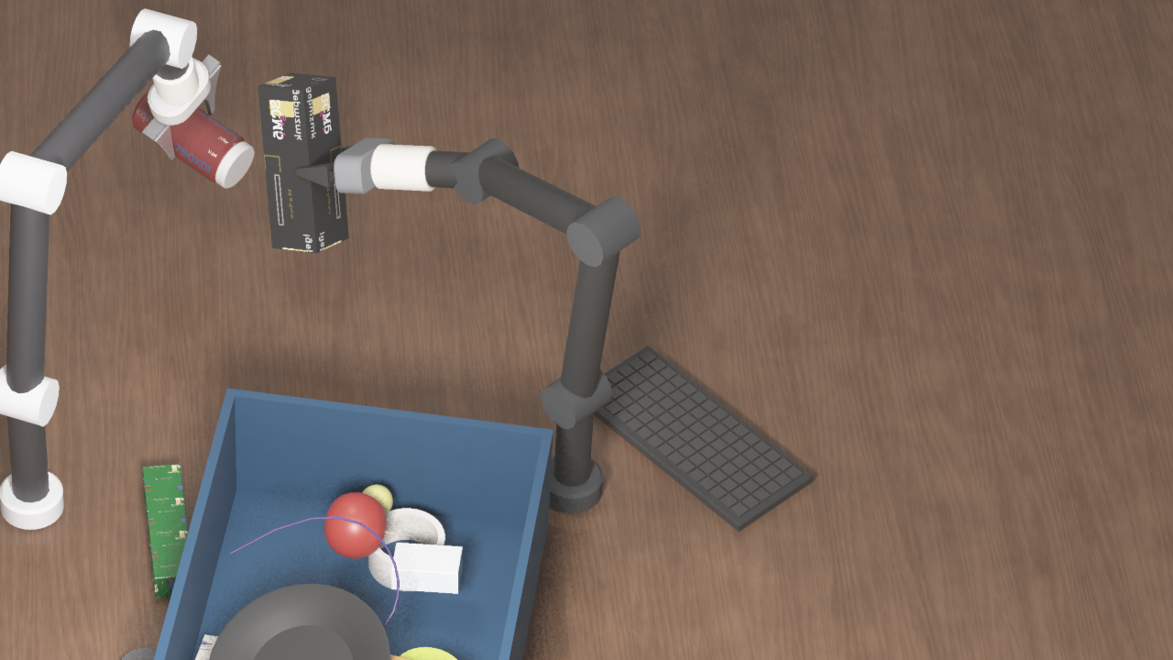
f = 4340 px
Guess how far the point at (x=538, y=180) is from the lens. Use centimeters. Just the number.

522

So how far away from us is the keyboard at pixel (x=698, y=440) in this picture, in centimeters? Just the number.

545

Can you tell how far the block at pixel (x=427, y=567) is from the camera, in centimeters? Just the number.

519

Depth estimate for the point at (x=291, y=45), please. Use centimeters. Just the number.

597

Depth to the jar at pixel (x=203, y=145), please. Use centimeters. Just the number.

552

